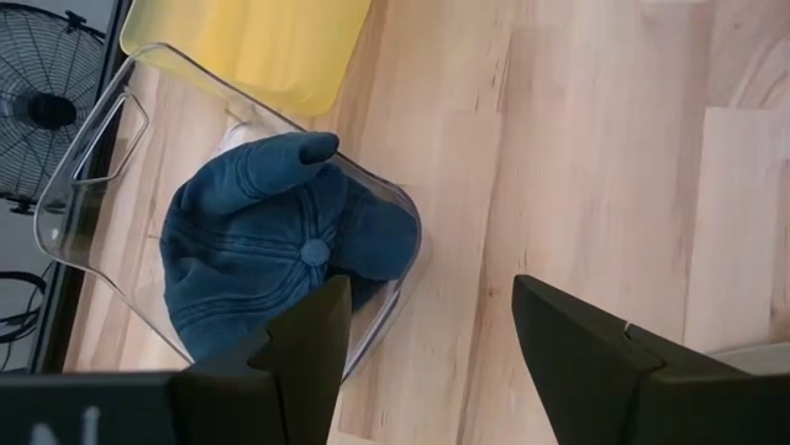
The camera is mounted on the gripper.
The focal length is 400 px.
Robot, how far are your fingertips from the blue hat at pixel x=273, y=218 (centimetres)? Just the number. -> 17.6
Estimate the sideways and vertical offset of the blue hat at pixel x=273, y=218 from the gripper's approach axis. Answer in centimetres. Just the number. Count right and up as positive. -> (-9.1, -2.8)
